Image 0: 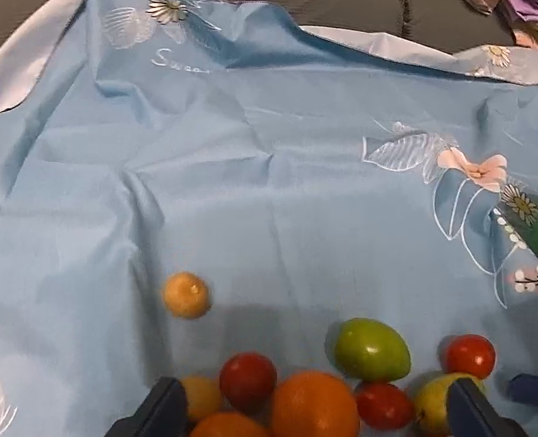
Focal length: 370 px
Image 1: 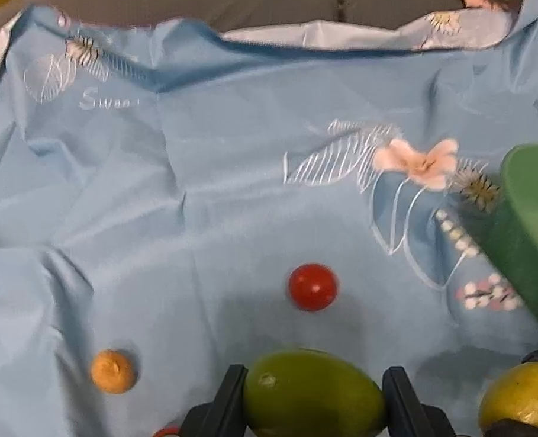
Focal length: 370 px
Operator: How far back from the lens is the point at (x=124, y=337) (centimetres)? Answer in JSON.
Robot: {"estimate_cm": 21.8}
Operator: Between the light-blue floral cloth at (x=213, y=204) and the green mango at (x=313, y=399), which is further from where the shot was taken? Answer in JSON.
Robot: {"estimate": "light-blue floral cloth"}
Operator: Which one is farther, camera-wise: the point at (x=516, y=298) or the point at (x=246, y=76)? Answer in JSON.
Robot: {"estimate": "point at (x=246, y=76)"}
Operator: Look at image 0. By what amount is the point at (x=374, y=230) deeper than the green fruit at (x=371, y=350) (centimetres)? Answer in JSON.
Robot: {"estimate_cm": 10.1}
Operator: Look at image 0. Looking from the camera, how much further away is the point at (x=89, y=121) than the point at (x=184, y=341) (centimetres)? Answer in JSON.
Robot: {"estimate_cm": 15.8}
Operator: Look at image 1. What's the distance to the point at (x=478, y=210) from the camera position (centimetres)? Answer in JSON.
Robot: {"estimate_cm": 29.6}
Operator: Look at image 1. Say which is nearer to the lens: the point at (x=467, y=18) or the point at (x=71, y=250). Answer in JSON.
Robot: {"estimate": "point at (x=71, y=250)"}
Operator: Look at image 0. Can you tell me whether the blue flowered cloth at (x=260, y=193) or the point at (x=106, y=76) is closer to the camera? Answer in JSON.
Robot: {"estimate": "blue flowered cloth at (x=260, y=193)"}
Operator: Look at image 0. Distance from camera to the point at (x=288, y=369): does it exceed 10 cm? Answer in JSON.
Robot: {"estimate": true}
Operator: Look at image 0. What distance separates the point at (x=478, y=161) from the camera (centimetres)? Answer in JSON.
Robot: {"estimate_cm": 35.5}
